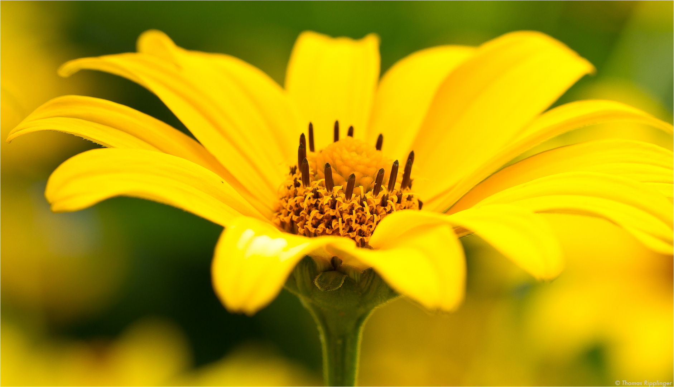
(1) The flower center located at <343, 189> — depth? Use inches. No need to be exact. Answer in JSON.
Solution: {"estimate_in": 4}
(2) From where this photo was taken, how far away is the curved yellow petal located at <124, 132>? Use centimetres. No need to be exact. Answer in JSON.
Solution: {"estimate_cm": 9}
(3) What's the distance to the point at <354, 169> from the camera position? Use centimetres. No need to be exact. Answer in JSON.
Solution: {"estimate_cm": 10}
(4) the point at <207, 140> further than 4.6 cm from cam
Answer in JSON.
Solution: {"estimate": true}
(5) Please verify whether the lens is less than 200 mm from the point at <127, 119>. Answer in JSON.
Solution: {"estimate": true}
